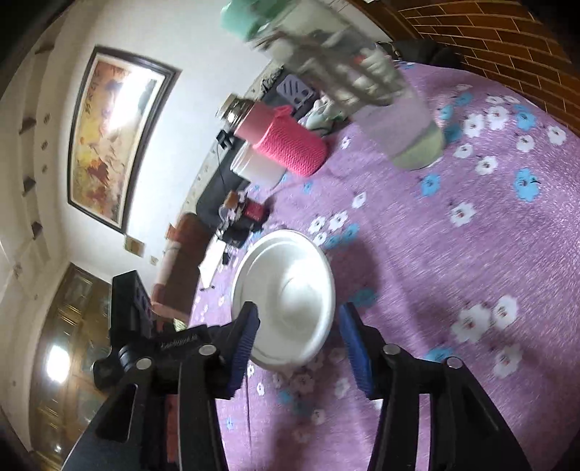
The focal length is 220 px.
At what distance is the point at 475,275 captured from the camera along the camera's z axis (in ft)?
0.352

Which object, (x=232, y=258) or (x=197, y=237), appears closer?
(x=232, y=258)

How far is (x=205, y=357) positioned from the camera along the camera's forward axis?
6.9 cm

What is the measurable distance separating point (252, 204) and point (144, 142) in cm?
172.9

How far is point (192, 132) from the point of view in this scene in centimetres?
143.5

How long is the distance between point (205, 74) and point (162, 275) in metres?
1.505

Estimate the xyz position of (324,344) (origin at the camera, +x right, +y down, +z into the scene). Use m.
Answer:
(0.026, 0.087, 0.190)

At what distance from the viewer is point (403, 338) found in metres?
0.132

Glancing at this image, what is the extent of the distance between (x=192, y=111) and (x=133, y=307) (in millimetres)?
1707

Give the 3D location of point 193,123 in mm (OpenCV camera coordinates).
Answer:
(-788, -967, 1385)

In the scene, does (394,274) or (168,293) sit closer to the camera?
(394,274)

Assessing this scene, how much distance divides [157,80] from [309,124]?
160.5 centimetres

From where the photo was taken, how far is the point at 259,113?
0.910 feet

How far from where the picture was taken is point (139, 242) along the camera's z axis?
2193 mm

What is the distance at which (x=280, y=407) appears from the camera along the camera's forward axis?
0.194 metres

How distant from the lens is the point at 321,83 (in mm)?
130

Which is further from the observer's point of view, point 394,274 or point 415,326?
point 394,274
